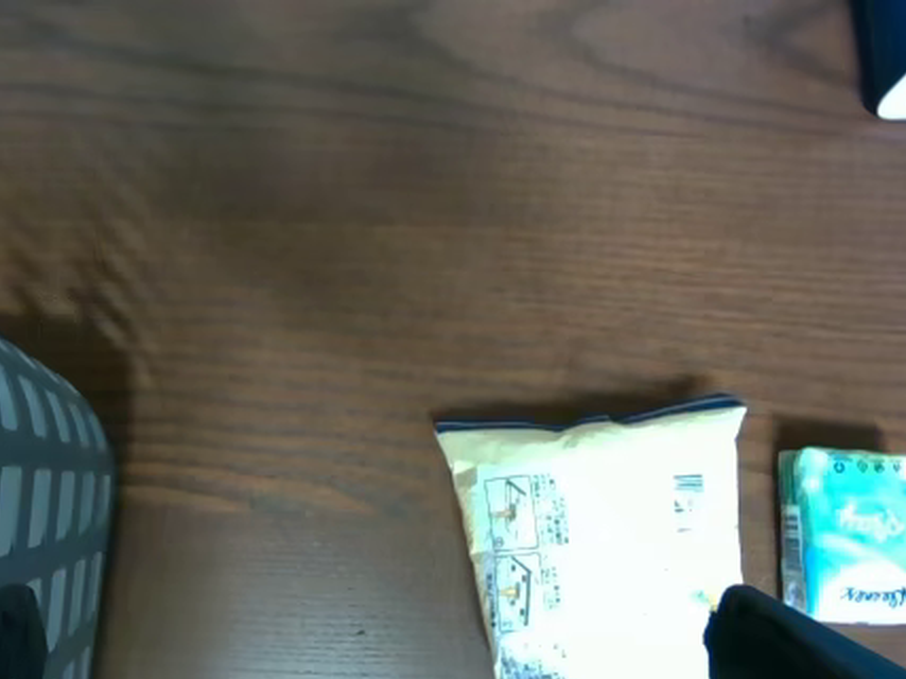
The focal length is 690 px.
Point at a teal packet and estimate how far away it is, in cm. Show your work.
Location: (854, 552)
Edge pixels: (851, 454), (855, 623)
Size in pixels = sqrt((855 - 851)^2 + (623 - 454)^2) = 169 px
True size ≈ 7.2 cm
Distance = focal length * true size / size in pixels = 690 * 7.2 / 169 = 29.4 cm
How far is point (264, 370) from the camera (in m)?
0.332
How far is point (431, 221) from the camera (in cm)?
34.3
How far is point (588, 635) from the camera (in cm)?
28.0
